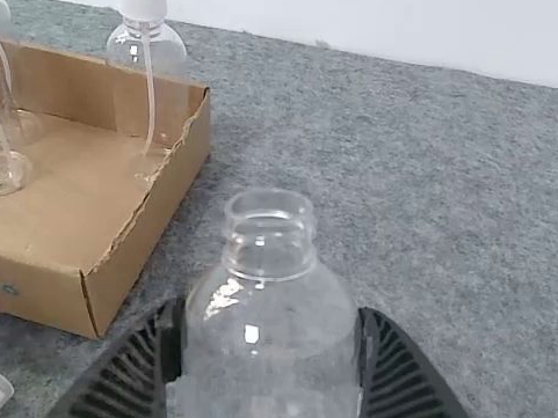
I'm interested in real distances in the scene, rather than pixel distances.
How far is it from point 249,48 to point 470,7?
0.189 metres

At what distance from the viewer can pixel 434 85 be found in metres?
0.450

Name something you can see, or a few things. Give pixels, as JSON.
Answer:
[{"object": "uncapped bottle", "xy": [269, 254]}]

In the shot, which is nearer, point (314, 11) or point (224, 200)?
point (224, 200)

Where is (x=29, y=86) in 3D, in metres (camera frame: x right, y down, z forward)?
(-0.173, -0.085, 0.372)

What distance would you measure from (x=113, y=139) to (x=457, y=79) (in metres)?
0.293

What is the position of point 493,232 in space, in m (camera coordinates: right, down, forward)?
(0.139, 0.015, 0.336)

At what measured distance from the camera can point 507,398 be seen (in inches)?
10.08

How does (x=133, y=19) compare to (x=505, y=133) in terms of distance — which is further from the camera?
(x=505, y=133)

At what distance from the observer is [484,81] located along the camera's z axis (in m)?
0.459

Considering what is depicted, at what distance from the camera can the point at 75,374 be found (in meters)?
0.252

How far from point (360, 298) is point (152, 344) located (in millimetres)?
197

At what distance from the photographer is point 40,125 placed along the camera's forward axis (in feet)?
1.236

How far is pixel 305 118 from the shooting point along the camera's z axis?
40.9 centimetres

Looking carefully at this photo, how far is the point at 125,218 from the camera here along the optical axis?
0.326 meters

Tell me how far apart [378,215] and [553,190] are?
0.446 feet

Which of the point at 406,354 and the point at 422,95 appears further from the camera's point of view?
the point at 422,95

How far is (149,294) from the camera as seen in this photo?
0.938 feet
